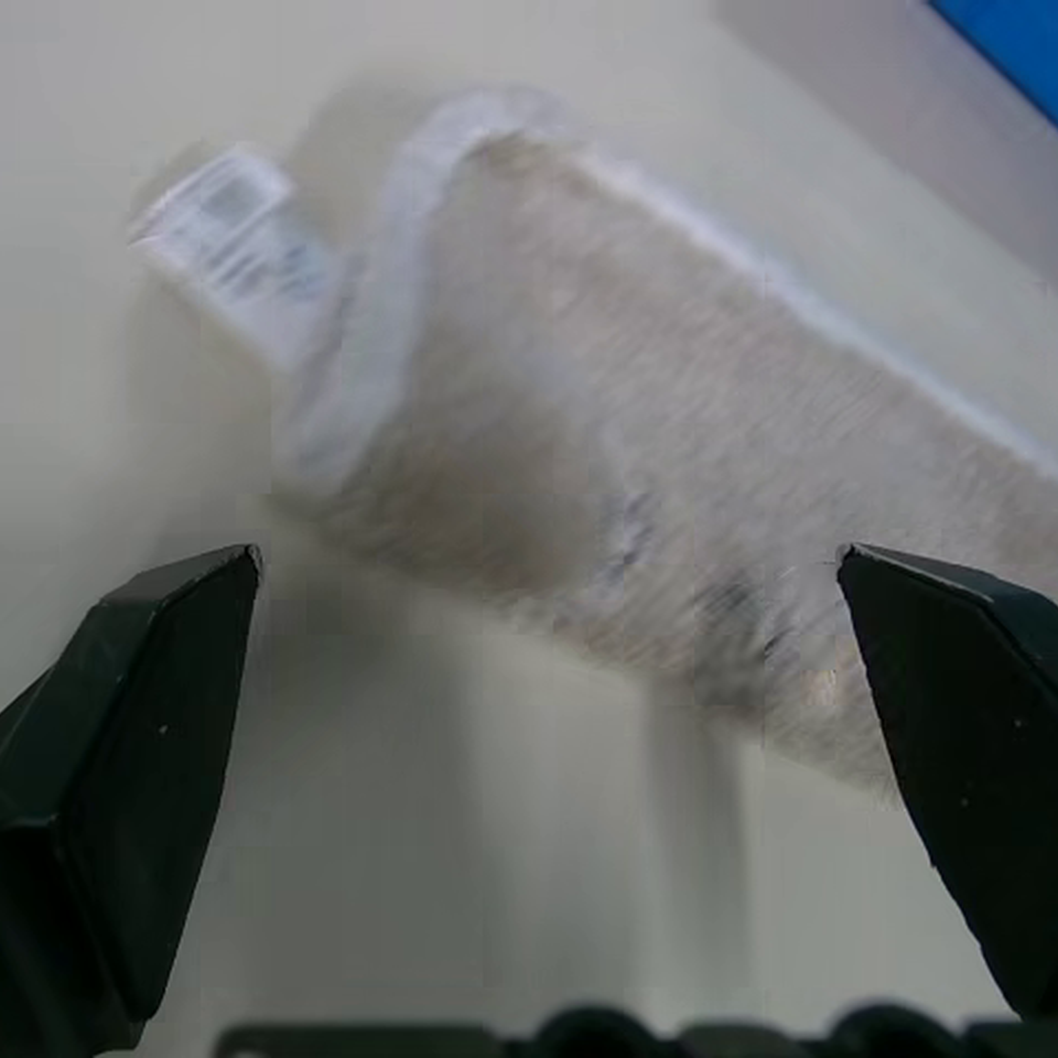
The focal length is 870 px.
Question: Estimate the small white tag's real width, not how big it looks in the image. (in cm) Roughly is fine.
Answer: 3 cm

